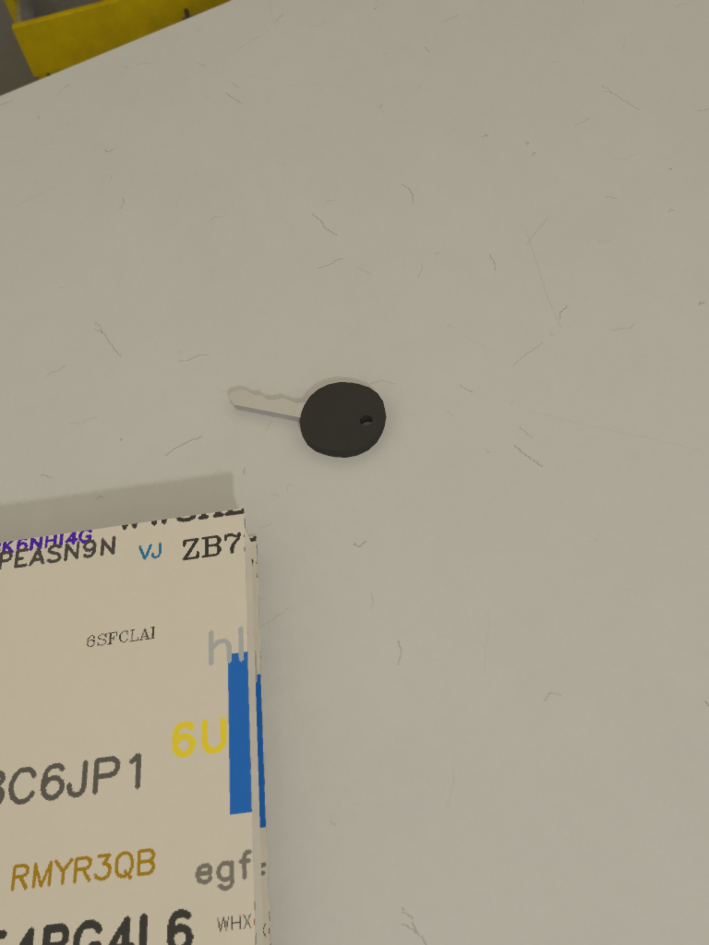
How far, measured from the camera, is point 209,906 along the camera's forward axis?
0.671 ft

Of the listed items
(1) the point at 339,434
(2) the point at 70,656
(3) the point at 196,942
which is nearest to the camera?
(3) the point at 196,942

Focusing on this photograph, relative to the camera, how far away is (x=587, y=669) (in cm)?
24.1

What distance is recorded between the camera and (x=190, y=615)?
24.4 centimetres

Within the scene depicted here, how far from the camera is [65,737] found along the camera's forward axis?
230 millimetres

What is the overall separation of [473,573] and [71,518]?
0.126m

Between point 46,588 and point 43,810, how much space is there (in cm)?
6.1

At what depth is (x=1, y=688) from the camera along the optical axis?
0.785ft

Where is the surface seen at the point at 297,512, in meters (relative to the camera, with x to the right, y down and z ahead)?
(-0.017, 0.012, 0.278)

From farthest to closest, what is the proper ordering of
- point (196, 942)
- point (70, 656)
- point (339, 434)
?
point (339, 434) → point (70, 656) → point (196, 942)

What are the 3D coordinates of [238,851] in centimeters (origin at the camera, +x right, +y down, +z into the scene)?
(-2.7, 8.7, 21.0)

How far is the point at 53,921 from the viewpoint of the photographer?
0.207 metres

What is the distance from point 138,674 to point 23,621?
38 mm

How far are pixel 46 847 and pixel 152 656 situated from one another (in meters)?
0.051

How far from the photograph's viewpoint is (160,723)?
0.751ft

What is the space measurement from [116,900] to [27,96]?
35.2 centimetres

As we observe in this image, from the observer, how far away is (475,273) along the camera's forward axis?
1.058 feet

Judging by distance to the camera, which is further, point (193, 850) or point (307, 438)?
point (307, 438)

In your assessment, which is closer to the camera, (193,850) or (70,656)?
(193,850)

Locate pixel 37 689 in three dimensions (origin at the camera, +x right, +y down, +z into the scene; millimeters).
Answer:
(-82, 56, 238)

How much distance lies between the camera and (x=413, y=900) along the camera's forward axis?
216mm

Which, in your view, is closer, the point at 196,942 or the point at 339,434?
the point at 196,942

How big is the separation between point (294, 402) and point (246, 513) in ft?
0.136
